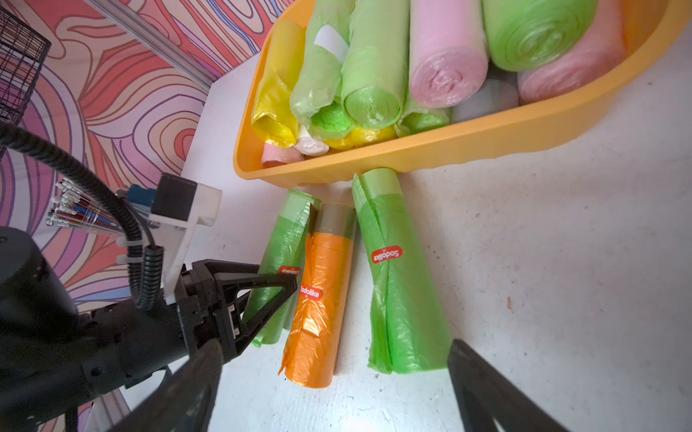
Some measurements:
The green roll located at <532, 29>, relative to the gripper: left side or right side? right
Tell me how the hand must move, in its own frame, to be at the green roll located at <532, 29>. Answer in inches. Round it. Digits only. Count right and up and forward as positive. [4, 4, 4]
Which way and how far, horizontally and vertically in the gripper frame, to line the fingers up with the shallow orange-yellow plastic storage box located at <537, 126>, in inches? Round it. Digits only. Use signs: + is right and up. [4, 3]
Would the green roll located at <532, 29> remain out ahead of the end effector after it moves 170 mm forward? nope
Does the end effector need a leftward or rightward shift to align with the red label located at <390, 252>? right
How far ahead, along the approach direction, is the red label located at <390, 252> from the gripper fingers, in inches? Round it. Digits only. 4
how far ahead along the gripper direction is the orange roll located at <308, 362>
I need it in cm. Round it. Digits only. 7
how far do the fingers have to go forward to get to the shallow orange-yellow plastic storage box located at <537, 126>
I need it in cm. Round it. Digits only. 8
